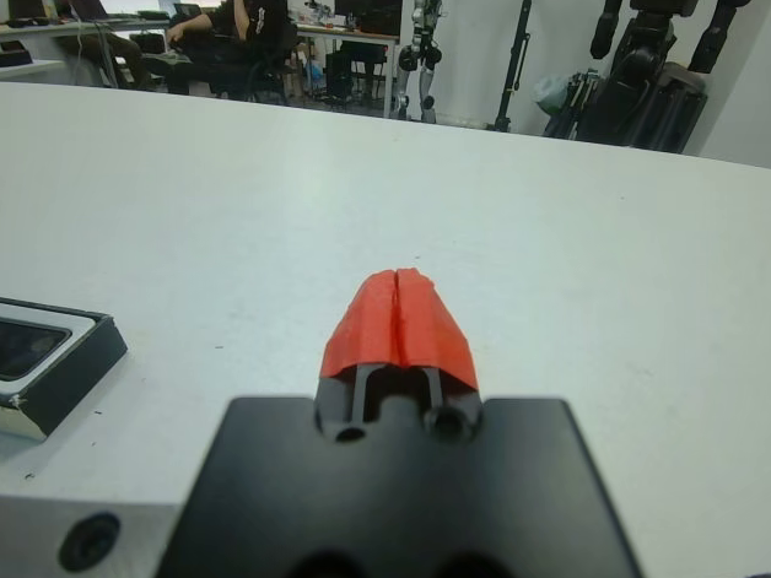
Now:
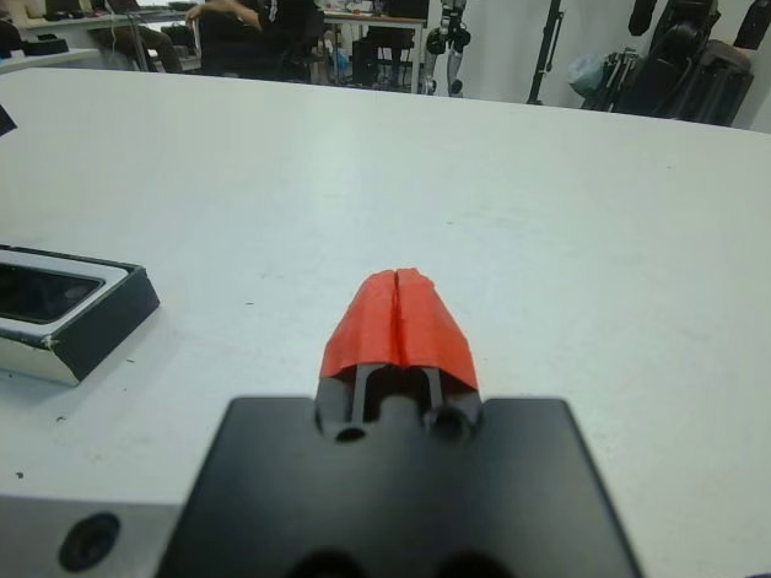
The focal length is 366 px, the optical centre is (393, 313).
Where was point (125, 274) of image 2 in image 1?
[93, 324]
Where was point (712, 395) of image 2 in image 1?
[657, 430]
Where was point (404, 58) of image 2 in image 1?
[377, 72]
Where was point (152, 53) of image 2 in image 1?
[120, 60]
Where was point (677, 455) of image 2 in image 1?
[623, 492]
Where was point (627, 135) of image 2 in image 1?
[587, 162]
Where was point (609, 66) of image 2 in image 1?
[573, 86]
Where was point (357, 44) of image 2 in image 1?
[331, 57]
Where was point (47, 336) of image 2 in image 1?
[15, 395]
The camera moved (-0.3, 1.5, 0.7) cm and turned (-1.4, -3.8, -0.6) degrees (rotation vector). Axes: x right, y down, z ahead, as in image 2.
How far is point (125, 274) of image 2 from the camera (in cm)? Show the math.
Same point in image 1: (93, 324)
Lens distortion: small
Without the rotation = (93, 324) rotated by (1.4, 3.8, 0.6) degrees = (132, 312)
Parallax in y = 312 - 274 = 38 px
Pixels from centre = 312 - 313 = -1 px
Depth = (focal length · move down - pixels from centre · move ahead) / parallax = (366 · 1.5 - (-1) · 0.7) / 38 = (549 - (-0.7)) / 38 = 549.7 / 38 = 14.5 cm
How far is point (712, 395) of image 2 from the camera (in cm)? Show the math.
Same point in image 1: (657, 430)
Lens distortion: small
Without the rotation = (657, 430) rotated by (1.4, 3.8, 0.6) degrees = (692, 429)
Parallax in y = 429 - 395 = 34 px
Pixels from centre = 429 - 313 = 116 px
Depth = (focal length · move down - pixels from centre · move ahead) / parallax = (366 · 1.5 - 116 · 0.7) / 34 = (549 - 81.2) / 34 = 467.8 / 34 = 13.8 cm
